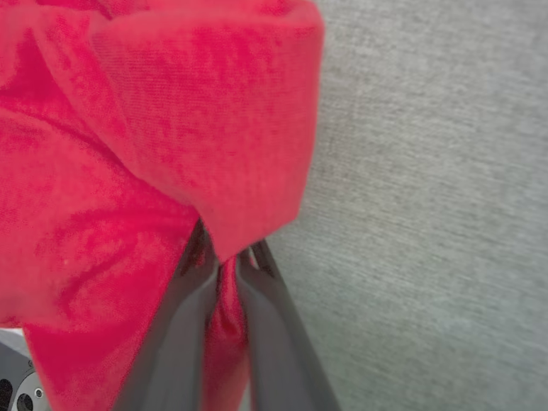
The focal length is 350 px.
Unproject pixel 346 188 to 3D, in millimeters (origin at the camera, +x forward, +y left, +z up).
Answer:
(111, -21, 5)

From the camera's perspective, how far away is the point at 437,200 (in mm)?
108

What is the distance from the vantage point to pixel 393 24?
0.105 metres

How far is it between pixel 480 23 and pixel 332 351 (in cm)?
10.5

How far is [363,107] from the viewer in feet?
0.355

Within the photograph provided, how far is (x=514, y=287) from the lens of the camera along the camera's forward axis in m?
0.107

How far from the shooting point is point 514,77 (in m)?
0.103

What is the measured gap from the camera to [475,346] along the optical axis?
111 millimetres

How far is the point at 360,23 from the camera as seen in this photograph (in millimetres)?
106

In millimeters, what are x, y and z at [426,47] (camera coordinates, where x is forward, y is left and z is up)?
(104, -43, 45)

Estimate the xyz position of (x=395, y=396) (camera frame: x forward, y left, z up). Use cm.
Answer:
(11.6, -3.7, -5.9)

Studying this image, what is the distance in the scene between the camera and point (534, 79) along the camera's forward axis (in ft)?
0.335

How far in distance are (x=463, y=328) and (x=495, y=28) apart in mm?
84

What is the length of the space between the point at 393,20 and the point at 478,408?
116 millimetres

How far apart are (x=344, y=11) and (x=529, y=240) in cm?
8.3

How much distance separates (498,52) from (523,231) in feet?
0.162

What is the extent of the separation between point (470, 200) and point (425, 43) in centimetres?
4.6

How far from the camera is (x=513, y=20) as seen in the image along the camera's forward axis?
4.00 inches
